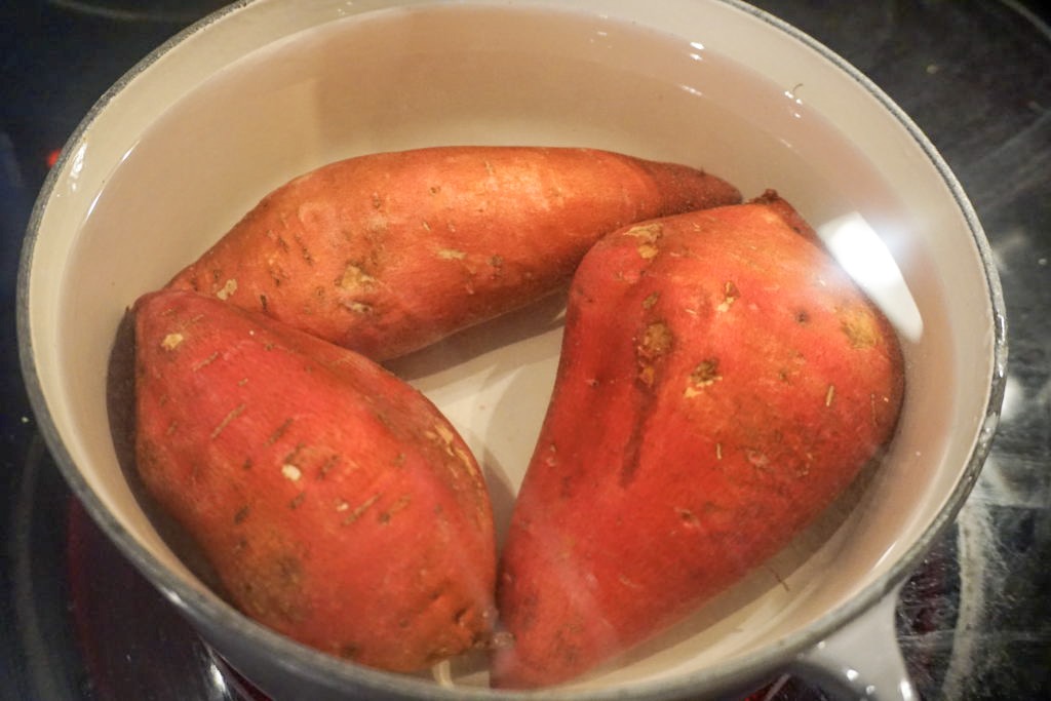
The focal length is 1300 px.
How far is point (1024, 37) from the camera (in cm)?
46.8
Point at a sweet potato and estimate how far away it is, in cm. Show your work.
Location: (434, 238)
Opposite edges: (173, 285), (733, 188)
Size in pixels = sqrt((733 - 173)^2 + (285 - 188)^2) = 568 px
Physical size: about 15.5 cm
Depth = focal length * physical size / size in pixels = 1300 * 15.5 / 568 = 35.5 cm
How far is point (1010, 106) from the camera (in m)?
0.454
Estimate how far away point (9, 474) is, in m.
0.366
